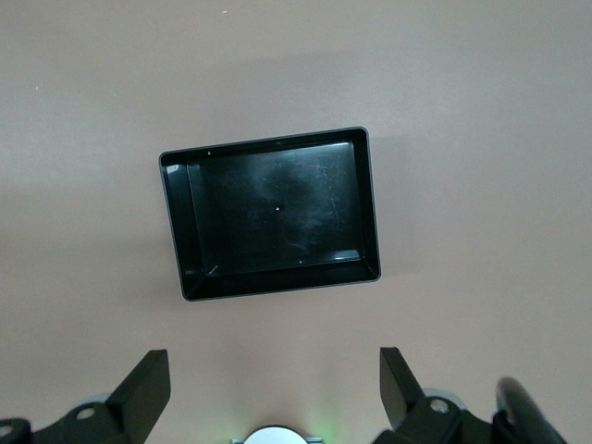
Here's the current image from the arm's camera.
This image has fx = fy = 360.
Operator: please estimate depth for point (153, 15)
a: 61 cm
b: 37 cm
Robot: a
Operator: Quick check: how far is point (163, 132) from point (246, 124)?
a: 31 cm
b: 15 cm
Robot: b
Operator: Check whether the distance from the camera to point (547, 81) is below 30 cm.
a: No
b: Yes
Robot: a
Operator: How much distance separates the camera from point (163, 132)?
a: 64 cm
b: 45 cm
Robot: a
Operator: Work out how far point (547, 81) is from point (266, 14).
a: 14 cm
b: 49 cm
c: 8 cm
d: 26 cm
Robot: b
